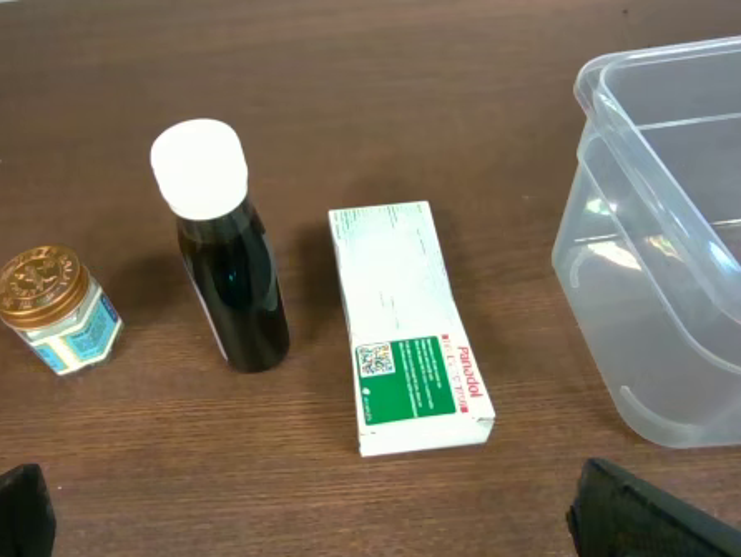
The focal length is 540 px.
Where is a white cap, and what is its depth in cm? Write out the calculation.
Location: (195, 155)
Endpoints: (187, 122), (214, 217)
Size in pixels = sqrt((214 - 187)**2 + (217 - 122)**2) = 99 px
Actual size ~ 3.4 cm
Distance = focal length * actual size / size in pixels = 540 * 3.4 / 99 = 18.5 cm
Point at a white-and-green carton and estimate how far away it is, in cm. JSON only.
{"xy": [424, 406], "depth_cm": 20.2}
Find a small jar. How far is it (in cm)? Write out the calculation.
Location: (52, 301)
Endpoints: (15, 256), (95, 362)
Size in pixels = sqrt((95 - 15)**2 + (362 - 256)**2) = 133 px
Actual size ~ 5.9 cm
Distance = focal length * actual size / size in pixels = 540 * 5.9 / 133 = 24.0 cm
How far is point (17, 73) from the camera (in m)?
0.451
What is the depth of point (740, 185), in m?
0.261
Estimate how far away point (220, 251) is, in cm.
19.1
